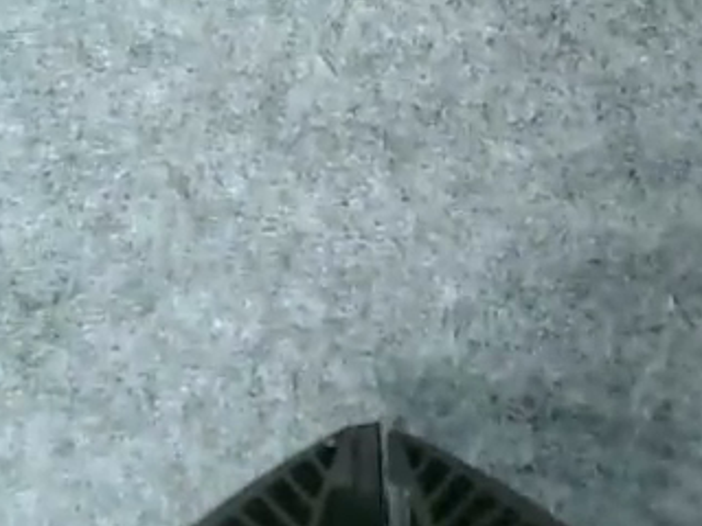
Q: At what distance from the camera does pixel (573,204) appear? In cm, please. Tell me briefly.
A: Looks like 17.5 centimeters.
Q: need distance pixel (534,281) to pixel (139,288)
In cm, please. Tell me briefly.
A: Looks like 6.8 centimeters.
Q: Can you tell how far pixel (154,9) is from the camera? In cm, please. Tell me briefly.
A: 19.1 centimeters.
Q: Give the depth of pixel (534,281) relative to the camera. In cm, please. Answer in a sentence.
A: It's about 17.1 centimeters away.
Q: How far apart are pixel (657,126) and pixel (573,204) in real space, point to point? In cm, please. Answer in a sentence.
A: The distance is about 2.3 centimeters.
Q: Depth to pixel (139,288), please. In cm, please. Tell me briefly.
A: Roughly 17.3 centimeters from the viewpoint.
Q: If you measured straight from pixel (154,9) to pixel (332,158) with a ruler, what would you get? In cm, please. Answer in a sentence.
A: The distance is about 4.5 centimeters.
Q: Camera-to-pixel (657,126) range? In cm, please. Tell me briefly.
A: 18.0 centimeters, roughly.
